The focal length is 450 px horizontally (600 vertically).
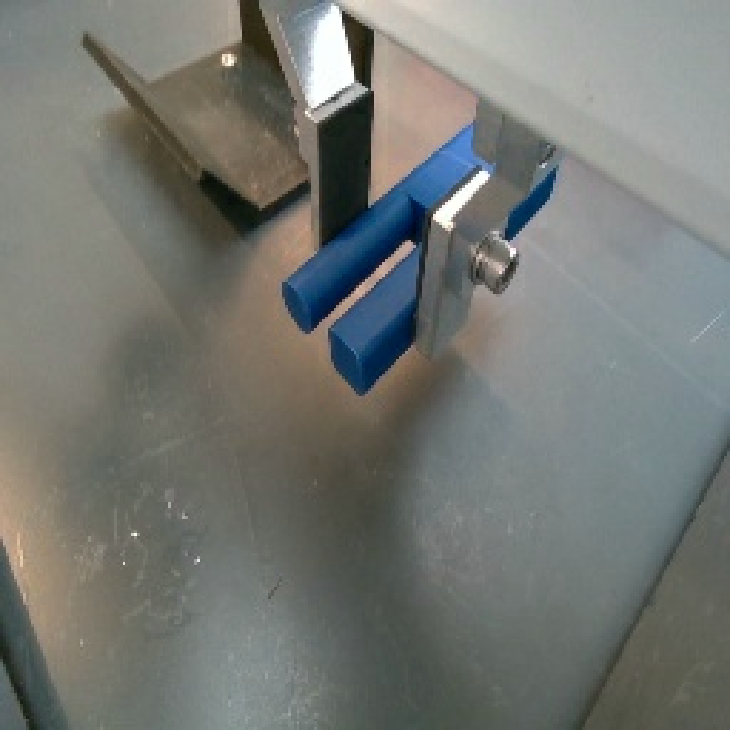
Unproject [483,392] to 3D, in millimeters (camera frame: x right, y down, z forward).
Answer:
(54, 8, 191)

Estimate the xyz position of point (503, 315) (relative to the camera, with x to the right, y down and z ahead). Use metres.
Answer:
(0.070, -0.019, 0.211)

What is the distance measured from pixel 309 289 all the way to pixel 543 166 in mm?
68

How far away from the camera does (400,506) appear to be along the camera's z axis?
0.166 metres

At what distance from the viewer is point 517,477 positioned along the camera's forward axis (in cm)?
17.3

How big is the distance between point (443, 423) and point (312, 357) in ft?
0.196

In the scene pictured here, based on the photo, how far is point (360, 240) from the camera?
0.146m

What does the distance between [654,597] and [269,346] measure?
15.9 cm

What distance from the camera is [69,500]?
0.162 meters

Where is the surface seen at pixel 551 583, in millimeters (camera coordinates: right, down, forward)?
(68, 57, 156)

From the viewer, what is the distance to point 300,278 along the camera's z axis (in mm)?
135

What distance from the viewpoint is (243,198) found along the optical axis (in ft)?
0.710

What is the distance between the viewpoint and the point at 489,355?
0.657 ft

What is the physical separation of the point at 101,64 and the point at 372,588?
0.238 meters

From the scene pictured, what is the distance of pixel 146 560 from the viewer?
153 mm

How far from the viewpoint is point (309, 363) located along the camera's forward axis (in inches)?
7.63

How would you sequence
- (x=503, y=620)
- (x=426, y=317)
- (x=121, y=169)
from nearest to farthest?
1. (x=426, y=317)
2. (x=503, y=620)
3. (x=121, y=169)

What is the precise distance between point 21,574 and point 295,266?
5.55 inches

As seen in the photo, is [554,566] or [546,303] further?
[546,303]

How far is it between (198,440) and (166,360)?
35 mm

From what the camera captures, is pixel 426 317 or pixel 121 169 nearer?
pixel 426 317

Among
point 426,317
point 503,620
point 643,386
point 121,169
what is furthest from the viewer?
point 121,169

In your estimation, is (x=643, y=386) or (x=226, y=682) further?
(x=643, y=386)
